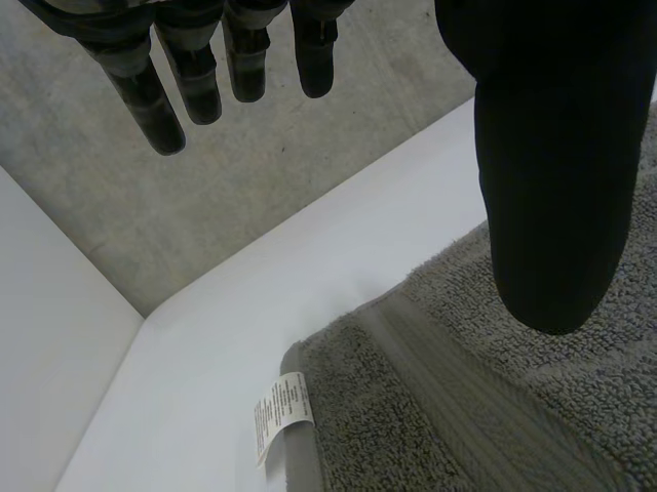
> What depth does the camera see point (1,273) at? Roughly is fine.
approx. 462 mm
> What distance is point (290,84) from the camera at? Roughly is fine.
approx. 626 mm
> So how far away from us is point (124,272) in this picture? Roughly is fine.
approx. 665 mm
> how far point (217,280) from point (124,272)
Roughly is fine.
approx. 175 mm
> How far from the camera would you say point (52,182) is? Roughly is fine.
approx. 607 mm
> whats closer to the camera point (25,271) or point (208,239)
point (25,271)
